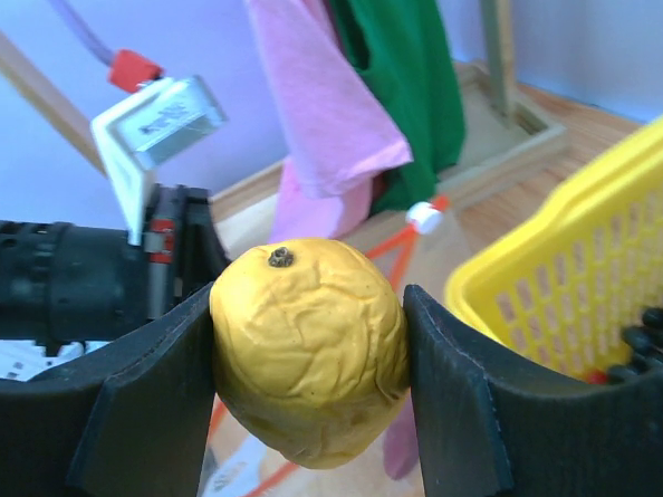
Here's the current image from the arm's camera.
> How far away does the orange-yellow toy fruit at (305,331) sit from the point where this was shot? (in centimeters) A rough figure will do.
~11 cm
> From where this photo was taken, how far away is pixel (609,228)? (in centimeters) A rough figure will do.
~30 cm
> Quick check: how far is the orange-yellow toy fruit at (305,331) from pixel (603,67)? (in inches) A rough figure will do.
~26 in
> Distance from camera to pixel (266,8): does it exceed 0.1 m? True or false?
true
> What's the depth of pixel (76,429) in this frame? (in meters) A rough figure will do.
~0.06 m
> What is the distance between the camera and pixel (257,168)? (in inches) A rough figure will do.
~31 in
